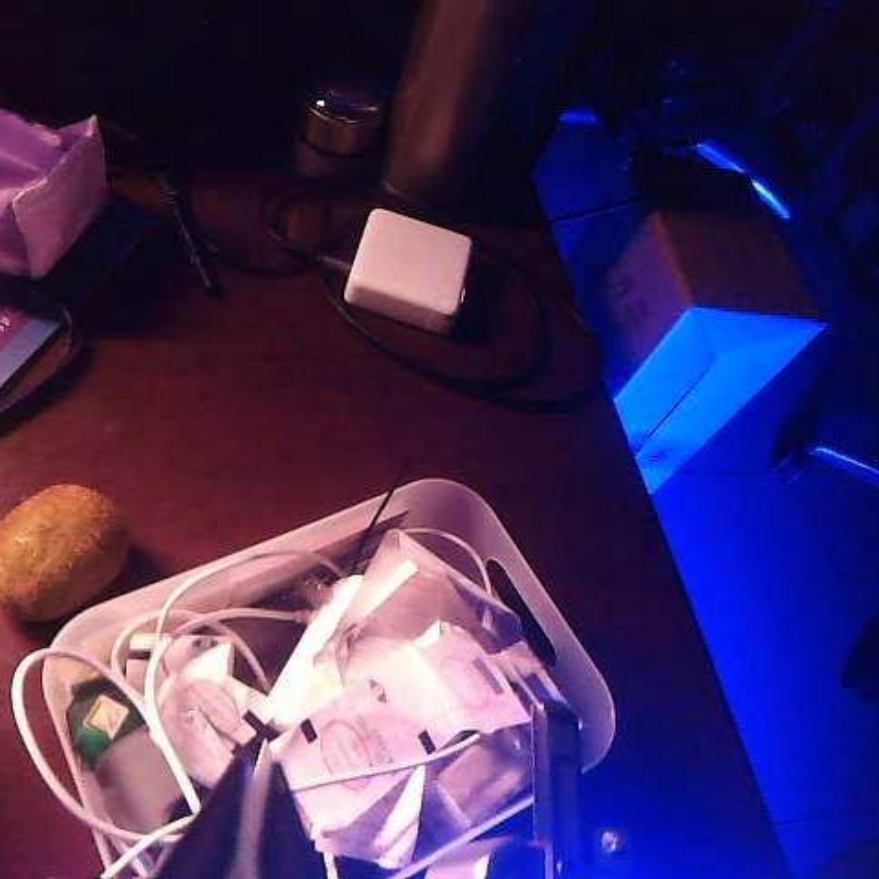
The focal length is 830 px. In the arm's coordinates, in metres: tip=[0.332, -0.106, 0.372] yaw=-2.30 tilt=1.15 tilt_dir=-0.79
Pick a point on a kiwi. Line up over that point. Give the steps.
Kiwi: at (54, 552)
Where the gripper would land: below the picture
Gap right in the picture ≈ -0.088 m
Gap up in the picture ≈ 0.166 m
Picture right, in the arm's axes = (cos(yaw), sin(yaw)) = (cos(-2.30), sin(-2.30)) = (-0.666, -0.746)
Picture up, in the arm's axes = (-sin(yaw), cos(yaw)) = (0.746, -0.666)
Move = gap right × picture right + gap up × picture up = -0.088 × (-0.666, -0.746) + 0.166 × (0.746, -0.666) = (0.182, -0.045) m
Target = tip + move = (0.332, -0.106) + (0.182, -0.045) = (0.514, -0.151) m
Distance to move = √(0.182² + (-0.045)²) = 0.187 m
Lined up before the move (within 0.02 m)? 0.187 ≥ 0.02, so no
